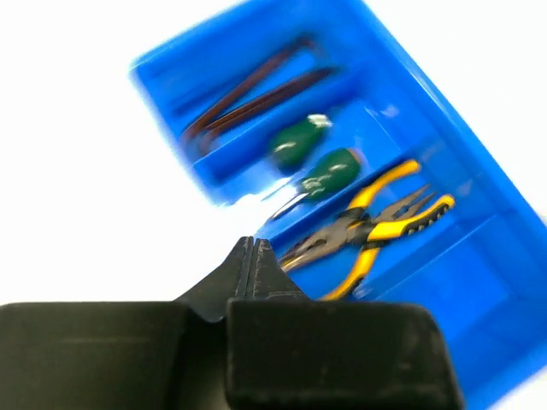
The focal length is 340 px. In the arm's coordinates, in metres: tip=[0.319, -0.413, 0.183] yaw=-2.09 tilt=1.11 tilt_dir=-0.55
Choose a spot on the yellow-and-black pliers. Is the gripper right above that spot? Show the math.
Yellow-and-black pliers: pixel (354, 228)
Spot straight below the gripper: (253, 265)
Error right in the picture ≈ 0.087 m
Error up in the picture ≈ 0.030 m
Picture right, in the arm's axes = (cos(yaw), sin(yaw)) = (cos(-2.09), sin(-2.09)) = (-0.496, -0.868)
Picture up, in the arm's axes = (-sin(yaw), cos(yaw)) = (0.868, -0.496)
Move = error right · picture right + error up · picture up = 0.087 · (-0.496, -0.868) + 0.030 · (0.868, -0.496) = (-0.017, -0.090) m
Target = tip + move = (0.319, -0.413) + (-0.017, -0.090) = (0.302, -0.503) m
Distance to move = √((-0.017)² + (-0.090)²) = 0.092 m
Lined up (within 0.02 m)? 0.092 ≥ 0.02, so no
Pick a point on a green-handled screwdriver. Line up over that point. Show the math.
Green-handled screwdriver: pixel (337, 170)
Spot straight below the gripper: (253, 265)
Error right in the picture ≈ 0.072 m
Error up in the picture ≈ 0.080 m
Picture right, in the arm's axes = (cos(yaw), sin(yaw)) = (cos(-2.09), sin(-2.09)) = (-0.496, -0.868)
Picture up, in the arm's axes = (-sin(yaw), cos(yaw)) = (0.868, -0.496)
Move = error right · picture right + error up · picture up = 0.072 · (-0.496, -0.868) + 0.080 · (0.868, -0.496) = (0.034, -0.102) m
Target = tip + move = (0.319, -0.413) + (0.034, -0.102) = (0.353, -0.515) m
Distance to move = √(0.034² + (-0.102)²) = 0.108 m
Lined up before moving (within 0.02 m)? 0.108 ≥ 0.02, so no
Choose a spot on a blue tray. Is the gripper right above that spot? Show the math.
Blue tray: pixel (473, 268)
Spot straight below the gripper: (253, 265)
Error right in the picture ≈ 0.204 m
Error up in the picture ≈ -0.003 m
Picture right, in the arm's axes = (cos(yaw), sin(yaw)) = (cos(-2.09), sin(-2.09)) = (-0.496, -0.868)
Picture up, in the arm's axes = (-sin(yaw), cos(yaw)) = (0.868, -0.496)
Move = error right · picture right + error up · picture up = 0.204 · (-0.496, -0.868) + (-0.003) · (0.868, -0.496) = (-0.104, -0.176) m
Target = tip + move = (0.319, -0.413) + (-0.104, -0.176) = (0.215, -0.589) m
Distance to move = √((-0.104)² + (-0.176)²) = 0.204 m
Lined up (within 0.02 m)? 0.204 ≥ 0.02, so no
